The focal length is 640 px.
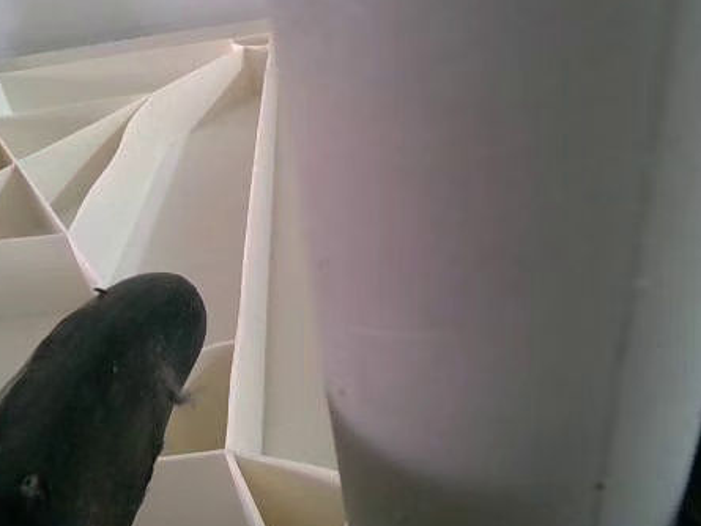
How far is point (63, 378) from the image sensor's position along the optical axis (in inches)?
2.65

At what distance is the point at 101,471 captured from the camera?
0.07 m

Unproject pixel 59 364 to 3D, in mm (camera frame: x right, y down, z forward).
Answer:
(-32, 11, 69)

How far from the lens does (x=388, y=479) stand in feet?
0.20

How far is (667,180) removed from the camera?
4.4 centimetres

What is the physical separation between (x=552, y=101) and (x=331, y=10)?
0.051 feet

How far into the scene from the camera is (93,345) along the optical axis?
73 millimetres

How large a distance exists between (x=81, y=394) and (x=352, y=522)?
0.03m

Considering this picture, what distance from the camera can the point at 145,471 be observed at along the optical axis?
76mm

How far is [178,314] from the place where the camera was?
8.8cm

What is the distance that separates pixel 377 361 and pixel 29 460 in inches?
1.37

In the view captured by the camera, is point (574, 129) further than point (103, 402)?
No

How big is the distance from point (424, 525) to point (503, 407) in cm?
1.6

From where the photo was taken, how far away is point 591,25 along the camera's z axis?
0.123 ft

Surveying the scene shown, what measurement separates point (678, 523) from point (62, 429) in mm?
62

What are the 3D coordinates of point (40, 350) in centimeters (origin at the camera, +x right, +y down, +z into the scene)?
(-3.6, 1.0, 7.3)

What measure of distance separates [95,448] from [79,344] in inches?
0.50

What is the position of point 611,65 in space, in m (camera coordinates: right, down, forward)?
(0.016, -0.012, 0.039)

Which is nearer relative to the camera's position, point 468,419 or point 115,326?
point 468,419

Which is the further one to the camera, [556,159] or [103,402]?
[103,402]

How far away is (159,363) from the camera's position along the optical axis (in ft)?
0.27
